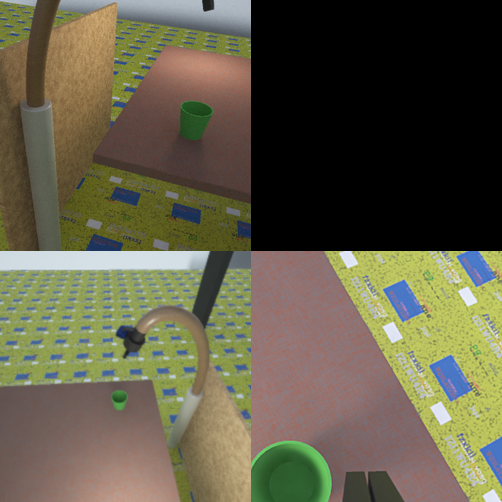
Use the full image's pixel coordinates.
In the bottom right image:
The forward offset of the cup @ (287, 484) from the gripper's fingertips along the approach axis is 30.0 cm.
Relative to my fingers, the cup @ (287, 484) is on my left.
